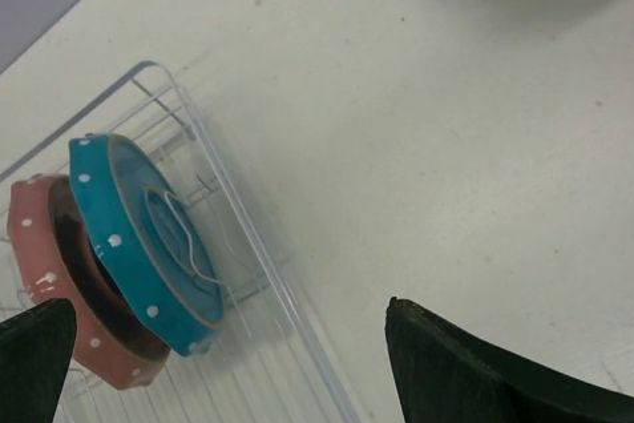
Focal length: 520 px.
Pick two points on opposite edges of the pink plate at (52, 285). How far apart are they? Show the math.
Actual span: about 17.3 cm
Edge pixels: (15, 182), (137, 387)
Span in the image = sqrt((137 - 15)^2 + (387 - 182)^2) = 239 px
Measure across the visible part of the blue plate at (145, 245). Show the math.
Actual span: about 17.0 cm
Edge pixels: (90, 134), (202, 350)
Span in the image = sqrt((202 - 90)^2 + (350 - 134)^2) = 243 px
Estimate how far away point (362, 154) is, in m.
0.455
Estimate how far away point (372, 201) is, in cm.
44.8
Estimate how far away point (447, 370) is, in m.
0.106
